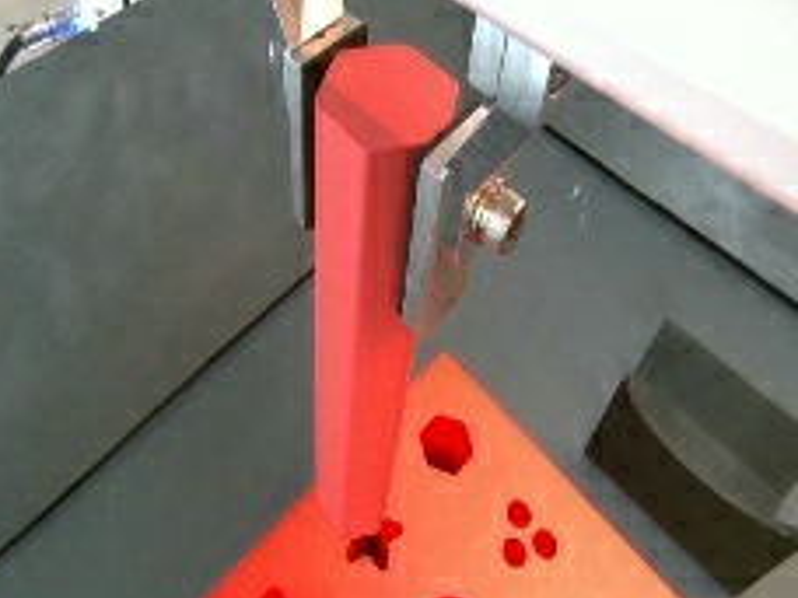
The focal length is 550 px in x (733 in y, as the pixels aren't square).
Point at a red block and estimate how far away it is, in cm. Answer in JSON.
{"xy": [376, 110], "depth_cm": 12.6}
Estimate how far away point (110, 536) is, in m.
0.397
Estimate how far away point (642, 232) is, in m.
0.536
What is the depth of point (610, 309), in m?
0.491
